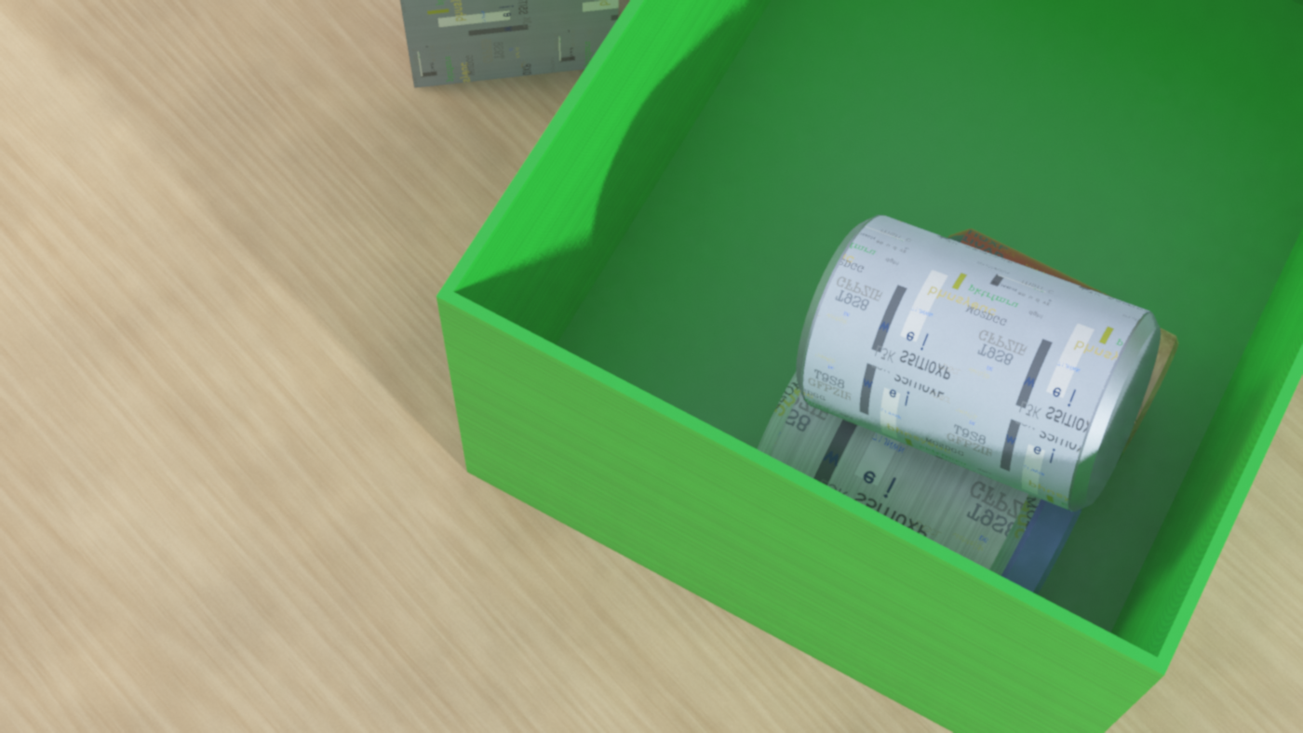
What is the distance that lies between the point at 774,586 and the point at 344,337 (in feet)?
0.722

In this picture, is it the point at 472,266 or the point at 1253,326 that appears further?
the point at 1253,326

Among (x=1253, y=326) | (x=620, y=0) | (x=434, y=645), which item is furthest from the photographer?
(x=620, y=0)

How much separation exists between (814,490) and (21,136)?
423 mm

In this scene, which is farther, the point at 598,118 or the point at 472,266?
the point at 598,118

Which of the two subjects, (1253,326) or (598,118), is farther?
(1253,326)

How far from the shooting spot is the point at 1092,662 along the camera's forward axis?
2.101ft

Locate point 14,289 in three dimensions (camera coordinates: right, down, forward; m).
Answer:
(-0.267, -0.032, 0.845)

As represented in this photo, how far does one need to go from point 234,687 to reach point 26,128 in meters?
0.269

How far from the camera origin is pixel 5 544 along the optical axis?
2.630ft

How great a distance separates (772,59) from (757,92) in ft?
0.061

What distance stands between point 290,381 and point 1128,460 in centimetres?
34.5

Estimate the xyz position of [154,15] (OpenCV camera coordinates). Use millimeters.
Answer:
(-221, -156, 898)

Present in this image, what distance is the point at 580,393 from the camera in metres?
0.670

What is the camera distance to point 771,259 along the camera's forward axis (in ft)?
2.807

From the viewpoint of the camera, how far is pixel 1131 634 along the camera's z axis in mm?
721

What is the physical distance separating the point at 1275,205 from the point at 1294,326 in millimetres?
176

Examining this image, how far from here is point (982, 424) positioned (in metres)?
0.682

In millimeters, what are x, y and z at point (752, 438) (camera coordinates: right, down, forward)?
(41, 29, 824)

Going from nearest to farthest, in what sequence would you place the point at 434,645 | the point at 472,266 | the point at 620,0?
the point at 472,266 → the point at 434,645 → the point at 620,0

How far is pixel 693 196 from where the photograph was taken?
86.6cm

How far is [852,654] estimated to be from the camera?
76.2cm

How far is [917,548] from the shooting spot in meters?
0.633
